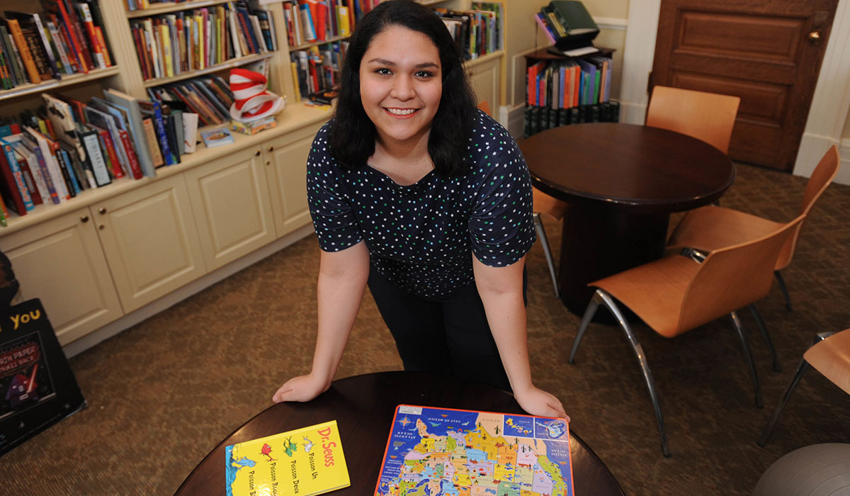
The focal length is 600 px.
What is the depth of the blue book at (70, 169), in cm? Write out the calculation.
Opposite edges: (60, 147), (77, 194)
Physical span ≈ 20.2 cm
Apparent span = √((77 − 60)² + (194 − 147)²) = 50 px
Distance from the camera = focal length × physical span ÷ apparent span = 600 × 20.2 ÷ 50 = 242.4 cm
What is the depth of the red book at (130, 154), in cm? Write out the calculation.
Opposite edges: (122, 129), (138, 179)
Physical span ≈ 22.1 cm
Apparent span = √((138 − 122)² + (179 − 129)²) = 52 px
Distance from the camera = focal length × physical span ÷ apparent span = 600 × 22.1 ÷ 52 = 255.0 cm
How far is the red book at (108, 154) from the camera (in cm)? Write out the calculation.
Opposite edges: (93, 124), (117, 178)
Physical span ≈ 24.7 cm
Apparent span = √((117 − 93)² + (178 − 124)²) = 59 px
Distance from the camera = focal length × physical span ÷ apparent span = 600 × 24.7 ÷ 59 = 251.2 cm
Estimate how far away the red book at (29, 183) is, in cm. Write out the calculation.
Opposite edges: (18, 154), (38, 204)
Physical span ≈ 20.7 cm
Apparent span = √((38 − 18)² + (204 − 154)²) = 54 px
Distance from the camera = focal length × physical span ÷ apparent span = 600 × 20.7 ÷ 54 = 230.0 cm
